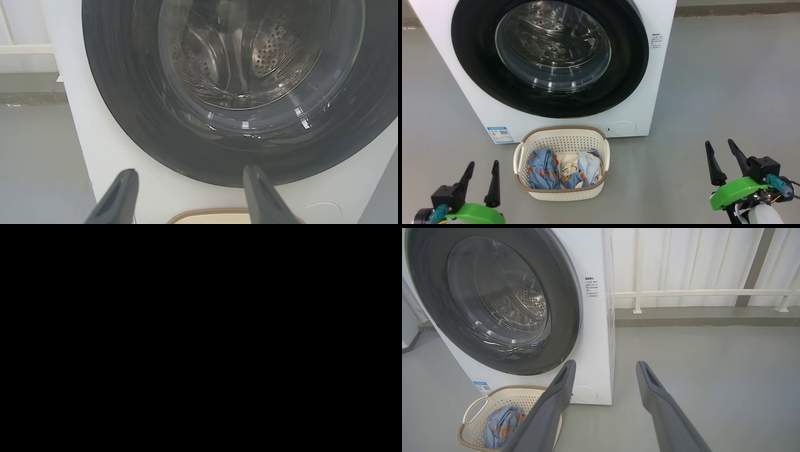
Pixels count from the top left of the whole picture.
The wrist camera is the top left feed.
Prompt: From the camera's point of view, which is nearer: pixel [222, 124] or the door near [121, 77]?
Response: The door near [121, 77].

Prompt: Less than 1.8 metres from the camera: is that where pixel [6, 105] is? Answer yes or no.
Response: Yes.

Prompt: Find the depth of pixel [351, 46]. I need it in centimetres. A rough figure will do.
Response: Approx. 41 centimetres.

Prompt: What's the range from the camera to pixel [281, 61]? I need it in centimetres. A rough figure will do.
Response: Approx. 47 centimetres.

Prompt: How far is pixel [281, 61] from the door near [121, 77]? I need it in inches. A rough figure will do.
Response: Approx. 10 inches.

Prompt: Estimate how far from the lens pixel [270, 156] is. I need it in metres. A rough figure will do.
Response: Approx. 0.45 metres.

